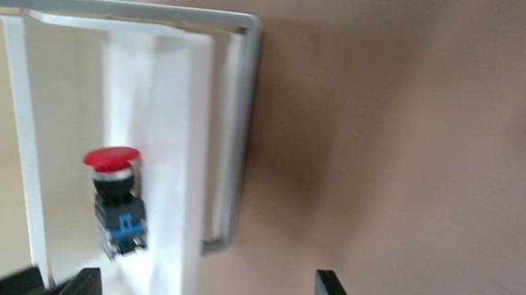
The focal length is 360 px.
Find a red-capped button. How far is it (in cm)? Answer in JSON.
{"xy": [113, 158], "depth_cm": 27.5}
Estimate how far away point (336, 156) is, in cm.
30.2
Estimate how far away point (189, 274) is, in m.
0.262
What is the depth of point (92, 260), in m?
0.423
